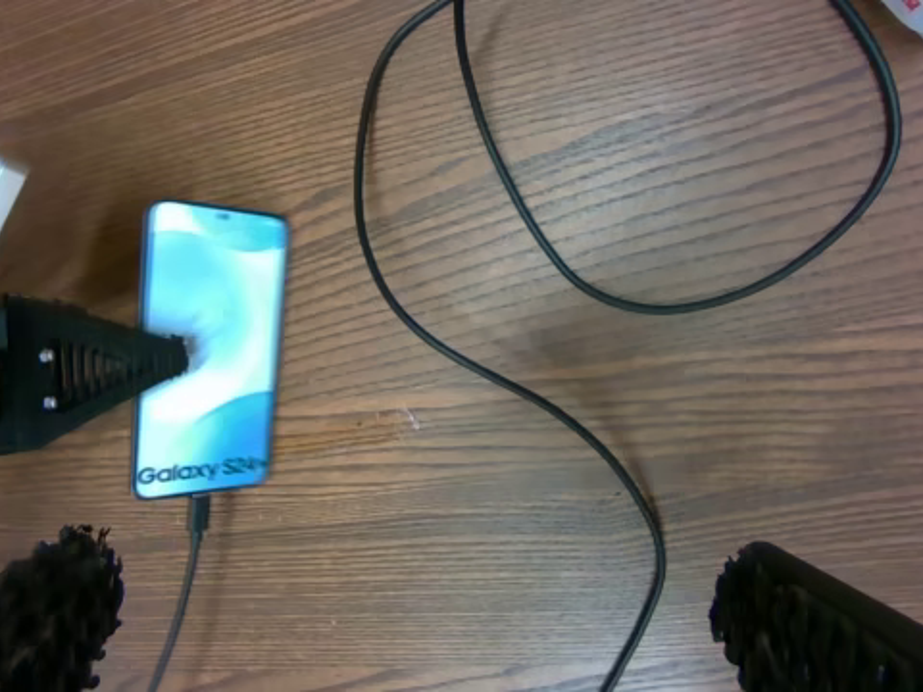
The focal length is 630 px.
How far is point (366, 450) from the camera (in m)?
0.36
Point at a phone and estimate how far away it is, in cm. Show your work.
Pixel: (214, 247)
Endpoints: (200, 492), (217, 206)
Apparent size = sqrt((217 - 200)**2 + (492 - 206)**2) = 287 px
Actual size ~ 15.8 cm
Depth = focal length * actual size / apparent size = 630 * 15.8 / 287 = 34.7 cm
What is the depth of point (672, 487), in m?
0.32
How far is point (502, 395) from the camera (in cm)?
33.8
